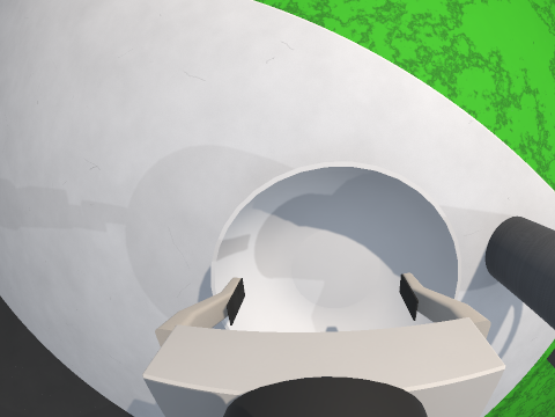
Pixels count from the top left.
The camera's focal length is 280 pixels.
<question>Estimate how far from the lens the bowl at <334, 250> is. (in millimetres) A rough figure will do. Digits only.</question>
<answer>213</answer>
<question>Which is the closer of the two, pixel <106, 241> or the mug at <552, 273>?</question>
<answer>mug at <552, 273></answer>
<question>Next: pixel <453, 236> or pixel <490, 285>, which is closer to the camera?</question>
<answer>pixel <453, 236></answer>
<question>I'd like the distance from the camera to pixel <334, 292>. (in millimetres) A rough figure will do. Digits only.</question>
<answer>221</answer>
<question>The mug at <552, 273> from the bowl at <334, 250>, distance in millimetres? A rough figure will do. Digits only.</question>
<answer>166</answer>
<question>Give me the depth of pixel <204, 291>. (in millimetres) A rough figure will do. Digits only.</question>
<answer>245</answer>
